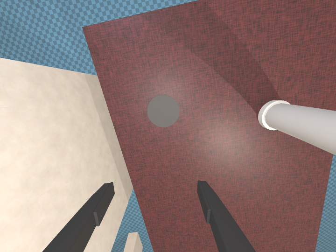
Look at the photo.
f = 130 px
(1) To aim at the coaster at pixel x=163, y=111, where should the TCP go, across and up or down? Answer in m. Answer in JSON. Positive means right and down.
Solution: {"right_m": 0.003, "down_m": -0.017}
